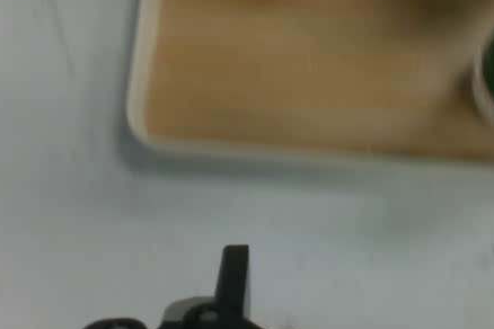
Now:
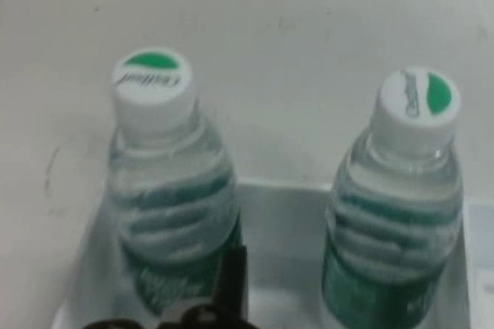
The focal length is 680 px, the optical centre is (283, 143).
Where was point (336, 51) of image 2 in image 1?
out of view
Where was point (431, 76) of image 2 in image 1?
out of view
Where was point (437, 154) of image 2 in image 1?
out of view
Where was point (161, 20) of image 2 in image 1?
out of view
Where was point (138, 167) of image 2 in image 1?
out of view
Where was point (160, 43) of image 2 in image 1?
out of view
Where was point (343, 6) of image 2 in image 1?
out of view
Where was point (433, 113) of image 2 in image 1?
out of view
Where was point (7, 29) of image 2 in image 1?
out of view
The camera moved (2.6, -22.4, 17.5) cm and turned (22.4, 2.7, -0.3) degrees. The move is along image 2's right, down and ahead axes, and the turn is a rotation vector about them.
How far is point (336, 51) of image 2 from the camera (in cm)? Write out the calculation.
Match in image 1: out of view, so can't triangulate
Depth by eye ≈ 53.3 cm
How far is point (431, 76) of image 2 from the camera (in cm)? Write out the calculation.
Match in image 1: out of view, so can't triangulate
Depth by eye ≈ 26.1 cm
